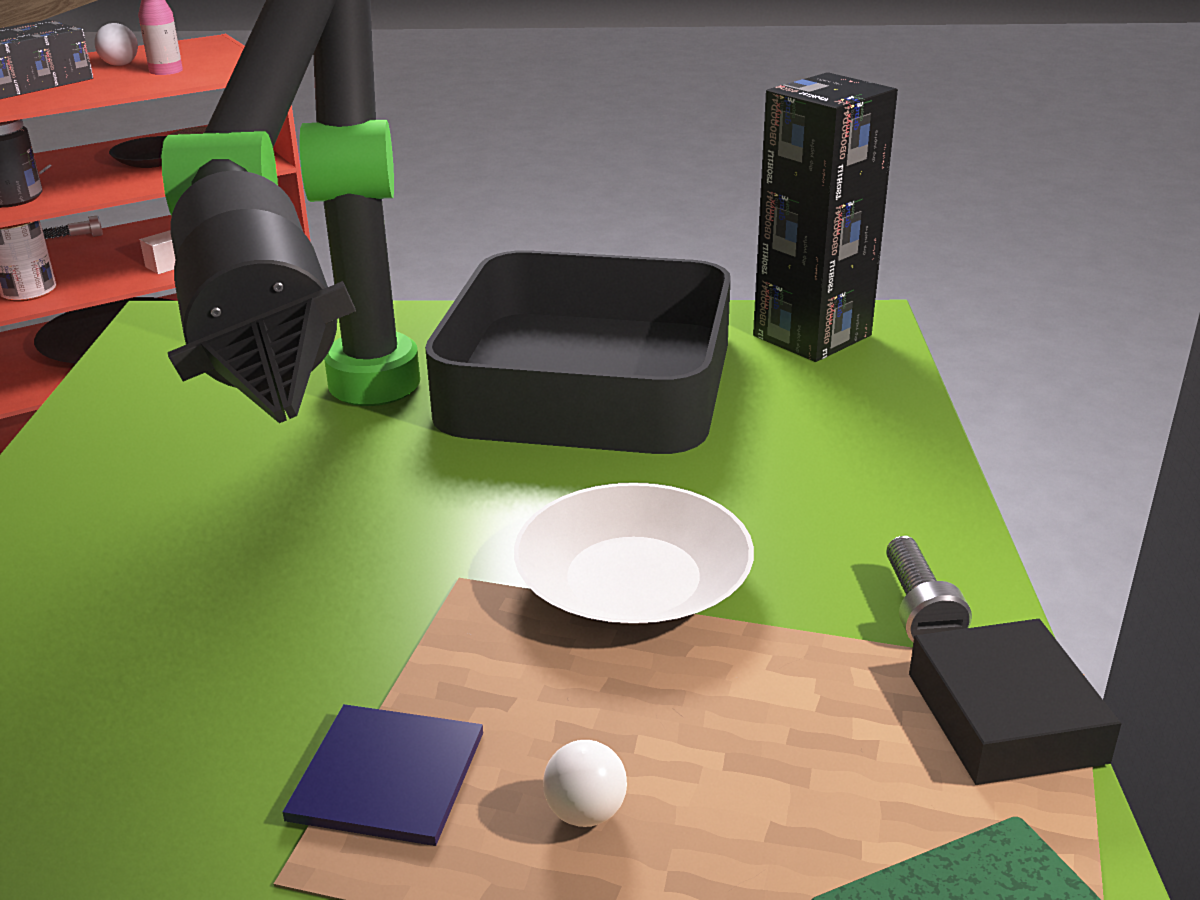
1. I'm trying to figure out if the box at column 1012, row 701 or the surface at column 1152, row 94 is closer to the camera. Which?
The box at column 1012, row 701.
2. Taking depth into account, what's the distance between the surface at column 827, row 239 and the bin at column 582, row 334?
226 mm.
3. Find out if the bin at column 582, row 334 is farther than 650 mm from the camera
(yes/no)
Yes.
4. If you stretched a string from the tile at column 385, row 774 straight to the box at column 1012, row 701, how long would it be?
321 mm.
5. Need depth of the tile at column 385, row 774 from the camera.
640 mm.
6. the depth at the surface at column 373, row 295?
956 mm.
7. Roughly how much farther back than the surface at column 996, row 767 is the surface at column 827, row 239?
355 mm.
